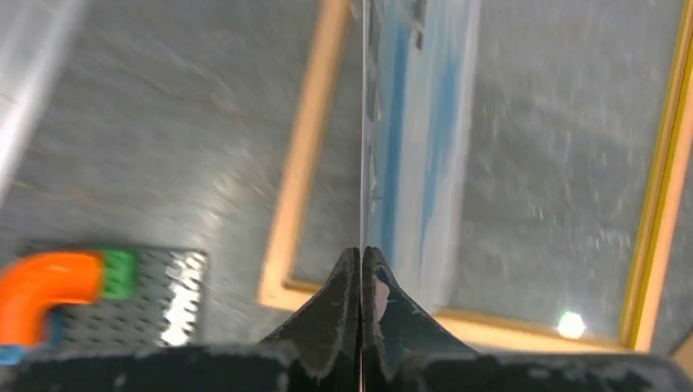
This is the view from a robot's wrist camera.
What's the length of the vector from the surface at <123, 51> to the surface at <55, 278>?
168 mm
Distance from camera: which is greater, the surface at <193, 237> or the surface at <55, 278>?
the surface at <193, 237>
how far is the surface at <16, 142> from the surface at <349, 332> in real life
362 mm
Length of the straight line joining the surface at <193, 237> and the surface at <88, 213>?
76 mm
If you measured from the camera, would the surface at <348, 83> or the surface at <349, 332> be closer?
the surface at <349, 332>
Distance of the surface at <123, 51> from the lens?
360 mm
